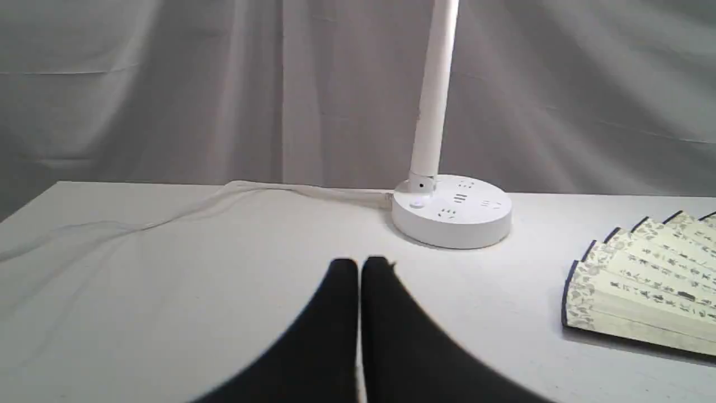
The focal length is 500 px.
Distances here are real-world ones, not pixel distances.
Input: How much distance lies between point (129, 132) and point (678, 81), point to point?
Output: About 1531 mm.
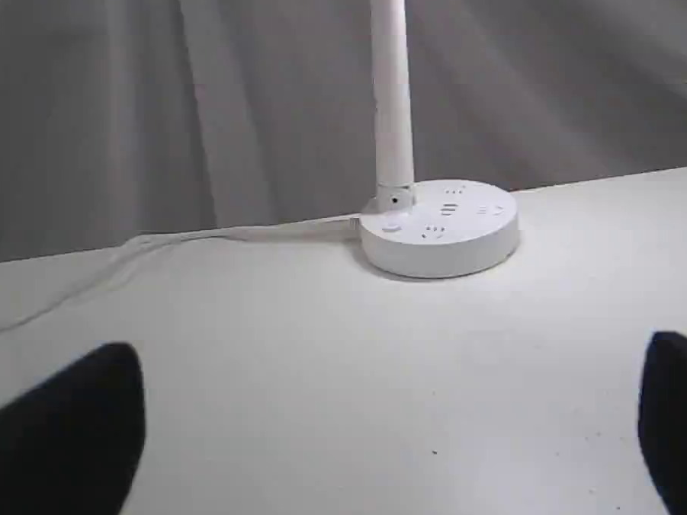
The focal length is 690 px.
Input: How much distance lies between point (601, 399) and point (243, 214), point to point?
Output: About 1097 mm.
